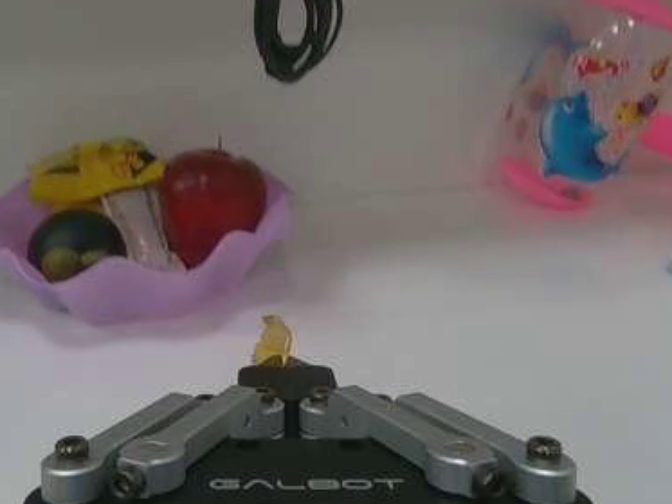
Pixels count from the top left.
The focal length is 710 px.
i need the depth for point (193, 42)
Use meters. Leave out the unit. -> 0.540
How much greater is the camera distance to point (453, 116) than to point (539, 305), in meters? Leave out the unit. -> 0.158
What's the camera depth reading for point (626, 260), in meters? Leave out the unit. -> 0.520
